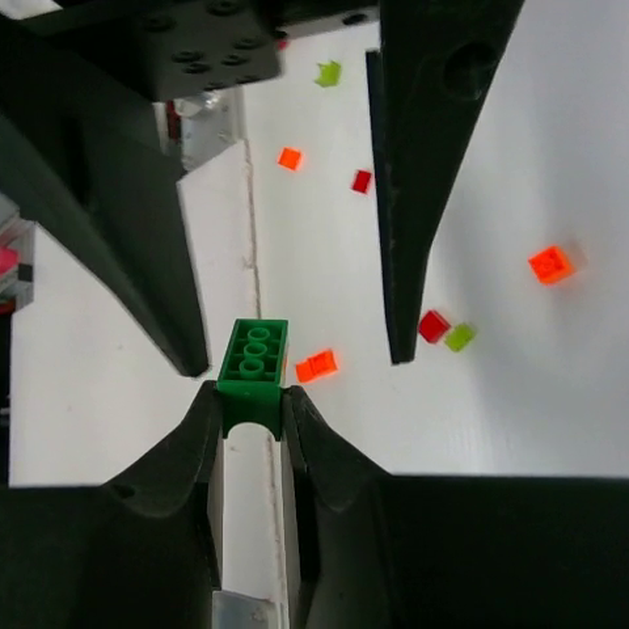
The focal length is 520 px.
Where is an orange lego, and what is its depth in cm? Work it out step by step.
Location: (552, 265)
Endpoints: (544, 249), (559, 280)
Apparent size = sqrt((559 - 544)^2 + (280 - 249)^2) = 34 px
True size ≈ 1.9 cm
Distance = focal length * true size / apparent size = 520 * 1.9 / 34 = 29.1 cm
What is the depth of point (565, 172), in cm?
29.0
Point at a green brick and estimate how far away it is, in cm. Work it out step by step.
Location: (249, 383)
Endpoints: (220, 376), (282, 380)
Apparent size = sqrt((282 - 220)^2 + (380 - 376)^2) = 62 px
True size ≈ 1.7 cm
Distance = focal length * true size / apparent size = 520 * 1.7 / 62 = 14.3 cm
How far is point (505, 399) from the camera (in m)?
0.30
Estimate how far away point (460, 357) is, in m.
0.33
